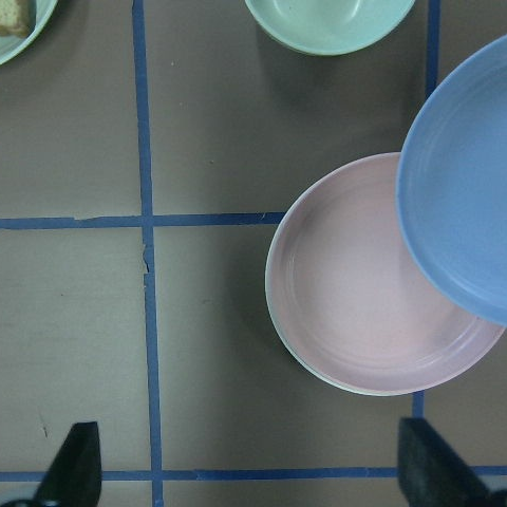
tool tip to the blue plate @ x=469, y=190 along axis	7.9 in
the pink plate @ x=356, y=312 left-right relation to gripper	right
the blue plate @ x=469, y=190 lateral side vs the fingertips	right
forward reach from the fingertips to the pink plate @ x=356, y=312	10.6 in
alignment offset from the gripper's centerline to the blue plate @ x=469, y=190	right 7.0 in / up 3.3 in
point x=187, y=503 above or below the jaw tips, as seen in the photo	below
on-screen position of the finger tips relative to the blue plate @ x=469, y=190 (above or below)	below
